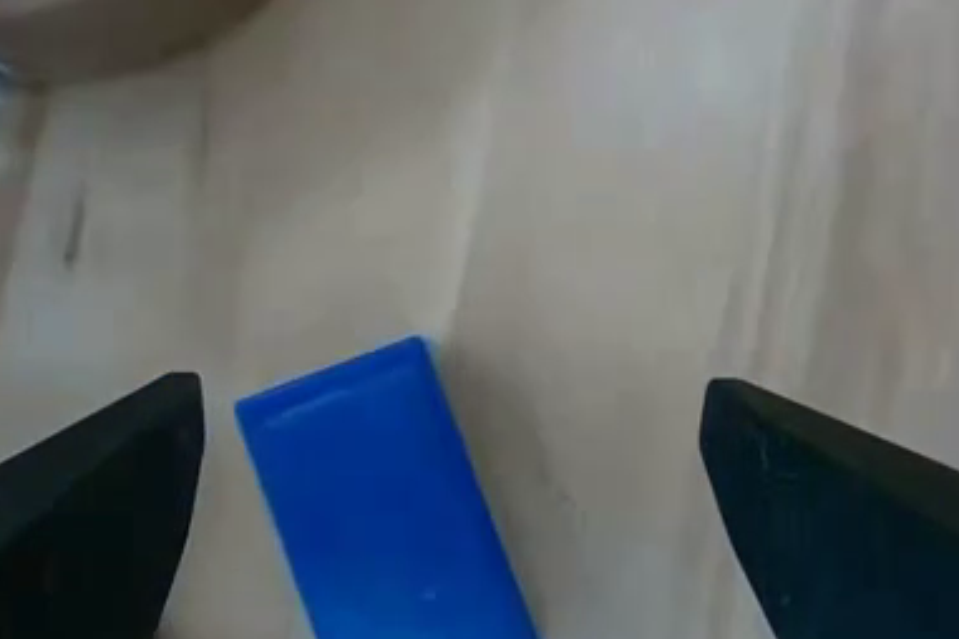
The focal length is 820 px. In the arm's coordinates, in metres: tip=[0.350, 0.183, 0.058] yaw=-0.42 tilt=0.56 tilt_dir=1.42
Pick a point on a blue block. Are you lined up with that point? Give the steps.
Blue block: at (388, 532)
Where the gripper would land: (468, 429)
Gap right in the image ≈ -0.013 m
Gap up in the image ≈ -0.017 m
Image right, in the arm's axes = (cos(yaw), sin(yaw)) = (cos(-0.42), sin(-0.42)) = (0.913, -0.408)
Image up, in the arm's axes = (-sin(yaw), cos(yaw)) = (0.408, 0.913)
Move = gap right * image right + gap up * image up = -0.013 * (0.913, -0.408) + (-0.017) * (0.408, 0.913) = (-0.019, -0.010) m
New position = tip + move = (0.350, 0.183) + (-0.019, -0.010) = (0.331, 0.173) m
Distance to move = sqrt((-0.019)^2 + (-0.010)^2) = 0.021 m
Lined up (within 0.02 m)? 0.021 >= 0.02, so no
